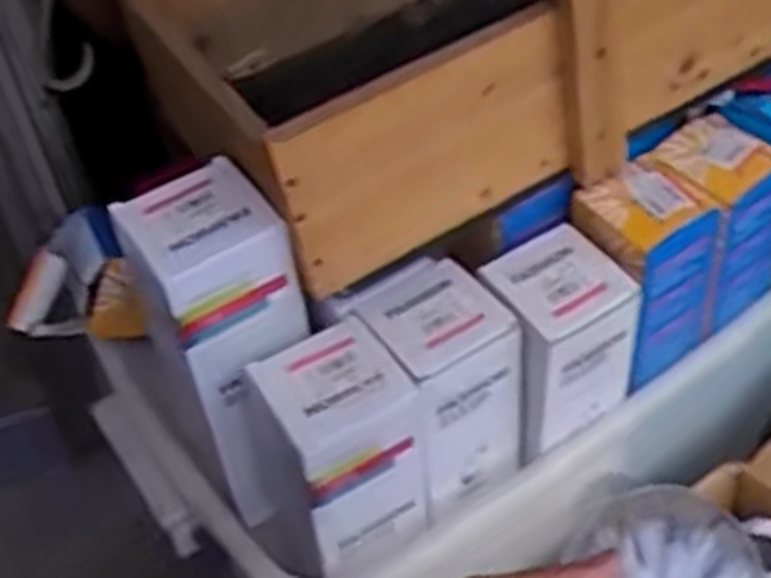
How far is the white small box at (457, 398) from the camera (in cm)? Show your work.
Endpoints: (418, 269), (502, 481)
Real size ≈ 15.5 cm
Apparent size = √((502 − 418)² + (481 − 269)²) = 228 px
Focal length ≈ 1040 px
Depth = focal length × real size ÷ apparent size = 1040 × 15.5 ÷ 228 = 70.7 cm
